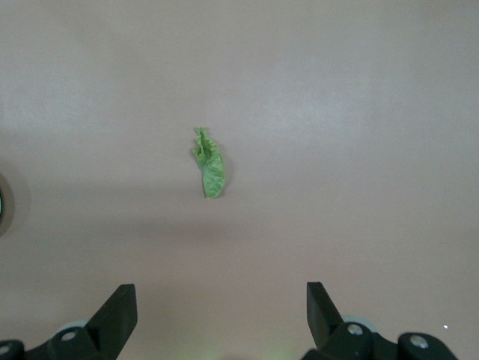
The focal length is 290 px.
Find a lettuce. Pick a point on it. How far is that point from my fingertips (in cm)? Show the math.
Where the fingertips would meet: pixel (222, 286), depth ≈ 16.4 cm
Lettuce: pixel (209, 172), depth ≈ 61.6 cm
Ahead = object depth − fingertip depth = 61.6 − 16.4 = 45.2 cm
Right of the fingertips ≈ -5.7 cm
Down from the fingertips ≈ -7.9 cm
Total distance = √(ahead² + right² + down²) = √(45.2² + (-5.7)² + (-7.9)²) = 46.2 cm
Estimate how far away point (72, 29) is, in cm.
59.8
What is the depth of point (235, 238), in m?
0.647
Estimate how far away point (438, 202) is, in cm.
61.8
